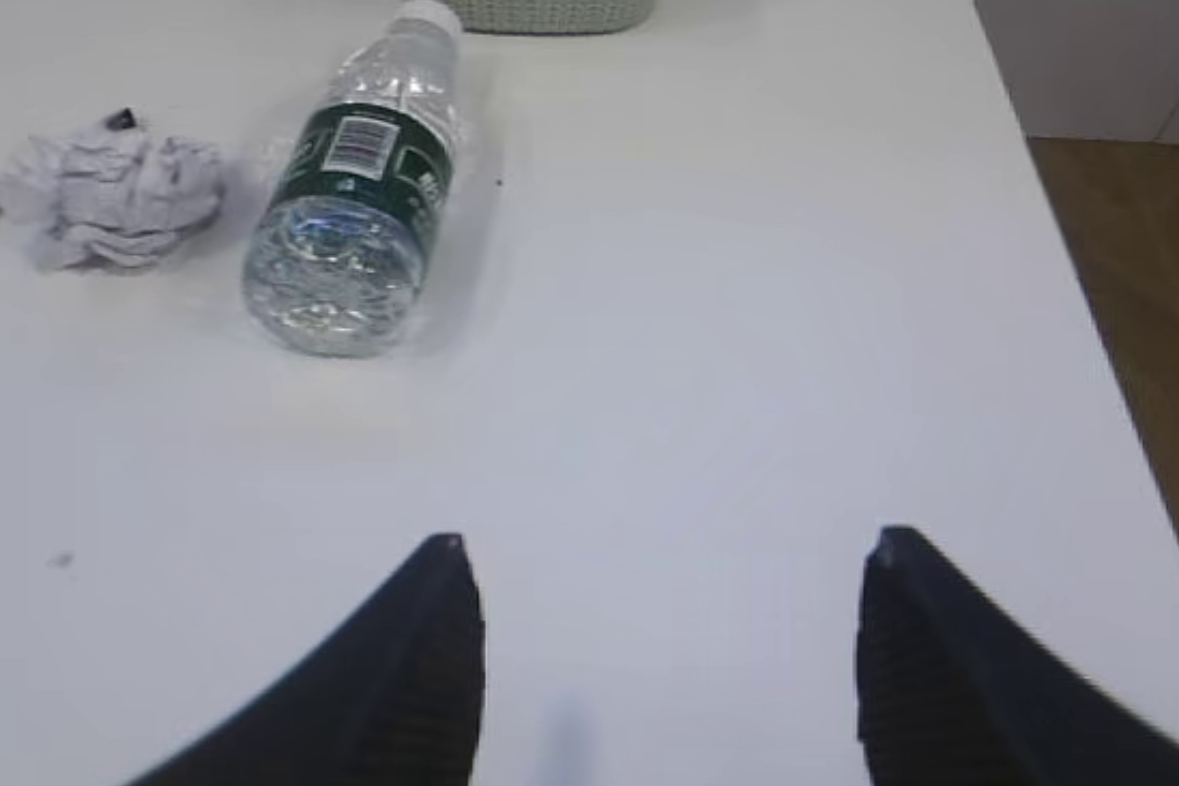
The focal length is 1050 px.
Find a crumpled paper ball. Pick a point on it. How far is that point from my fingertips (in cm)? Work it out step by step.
Where the fingertips would meet: pixel (667, 561), depth: about 12.1 cm
Crumpled paper ball: pixel (110, 192), depth: about 38.8 cm
Ahead = object depth - fingertip depth = 38.8 - 12.1 = 26.7 cm
Right of the fingertips: about -20.6 cm
Down from the fingertips: about -7.9 cm
Total distance = sqrt(ahead^2 + right^2 + down^2) = sqrt(26.7^2 + (-20.6)^2 + (-7.9)^2) = 34.6 cm
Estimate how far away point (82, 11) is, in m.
0.512
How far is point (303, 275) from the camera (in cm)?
36.7
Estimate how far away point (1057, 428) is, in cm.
42.7
